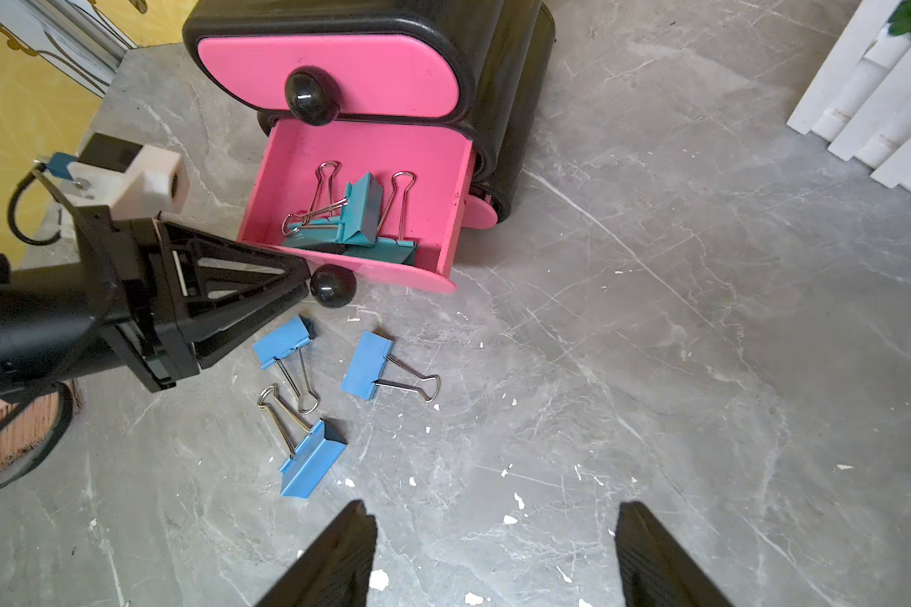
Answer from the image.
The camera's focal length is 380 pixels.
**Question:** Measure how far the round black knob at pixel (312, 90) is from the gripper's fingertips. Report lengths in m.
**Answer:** approximately 0.236 meters

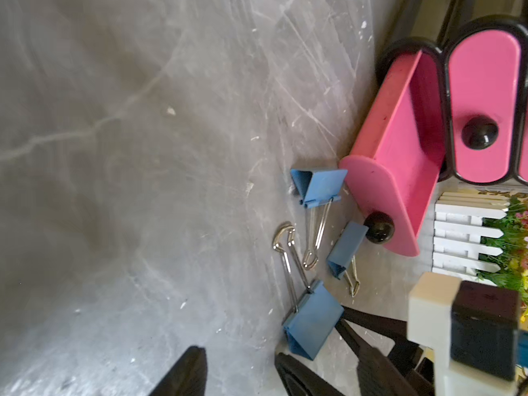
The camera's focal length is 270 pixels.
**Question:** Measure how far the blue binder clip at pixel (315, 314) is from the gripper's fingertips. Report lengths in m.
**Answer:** approximately 0.131 meters

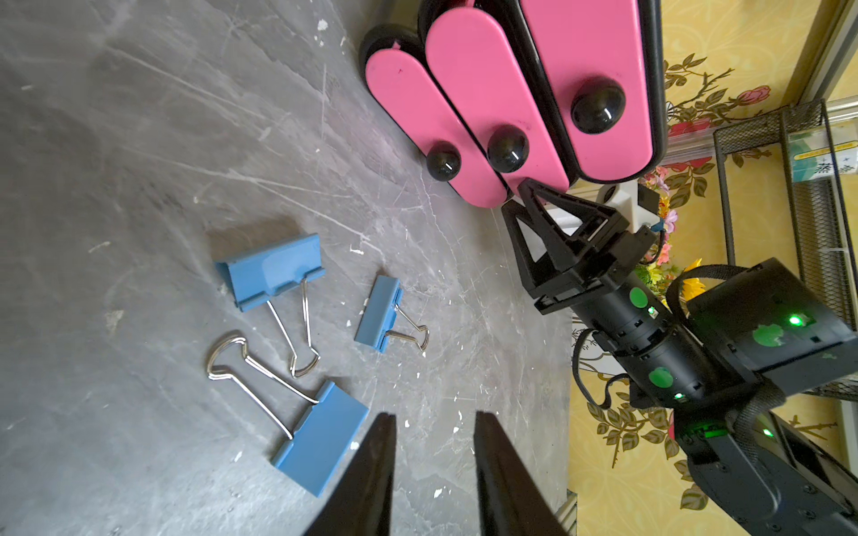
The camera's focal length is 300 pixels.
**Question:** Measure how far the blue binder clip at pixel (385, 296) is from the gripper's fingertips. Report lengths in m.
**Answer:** approximately 0.140 meters

